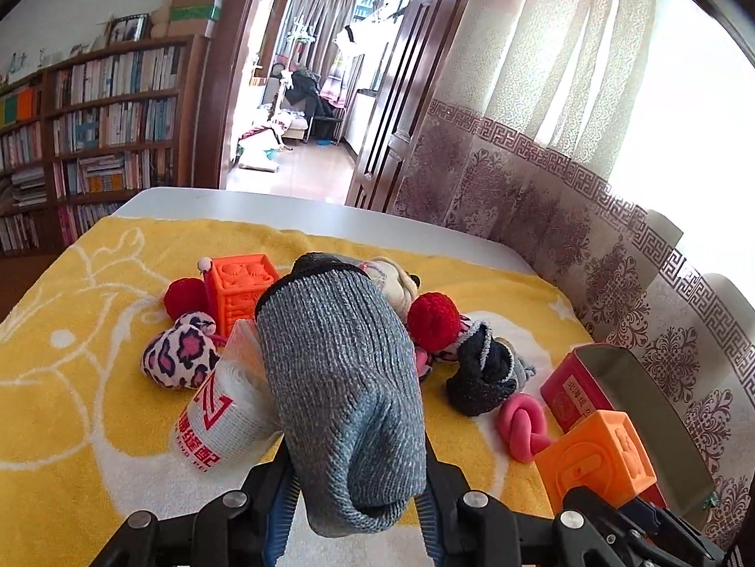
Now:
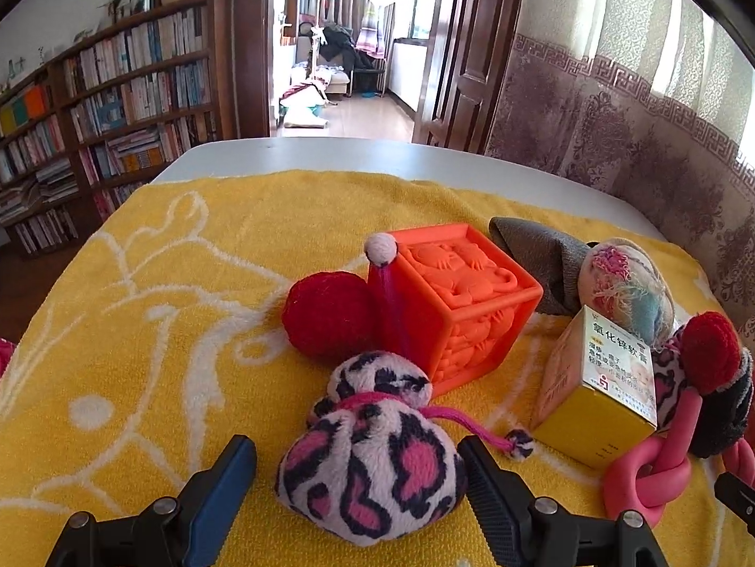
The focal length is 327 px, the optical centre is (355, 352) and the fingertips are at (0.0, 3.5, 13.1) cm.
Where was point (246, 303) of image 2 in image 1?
[151, 293]
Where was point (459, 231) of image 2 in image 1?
[258, 258]
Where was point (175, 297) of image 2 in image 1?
[117, 289]
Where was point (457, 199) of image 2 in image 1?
[305, 243]
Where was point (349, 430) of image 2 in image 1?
[169, 331]
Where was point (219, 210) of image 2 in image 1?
[151, 242]
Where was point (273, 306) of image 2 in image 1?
[164, 296]
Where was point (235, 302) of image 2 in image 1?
[145, 292]
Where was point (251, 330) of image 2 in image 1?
[151, 307]
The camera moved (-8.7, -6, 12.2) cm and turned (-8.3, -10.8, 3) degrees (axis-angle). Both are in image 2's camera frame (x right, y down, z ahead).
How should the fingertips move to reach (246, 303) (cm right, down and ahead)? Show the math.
In image 1: (151, 293)
Lens distortion: too large to triangulate
Depth ≈ 15.1 cm
Right of the camera ≈ -5.3 cm
Down from the camera ≈ -2.4 cm
From the fingertips = (right, down, depth) - fingertips = (-5.3, -2.4, 15.1) - (0.0, 3.5, 13.1) = (-5.3, -5.9, 2.0) cm
Between the fingers? no
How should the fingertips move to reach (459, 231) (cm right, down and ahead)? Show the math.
In image 1: (258, 258)
Lens distortion: too large to triangulate
Depth ≈ 13.7 cm
Right of the camera ≈ 4.8 cm
Down from the camera ≈ -5.5 cm
From the fingertips = (right, down, depth) - fingertips = (4.8, -5.5, 13.7) - (0.0, 3.5, 13.1) = (4.8, -9.0, 0.6) cm
Between the fingers? no
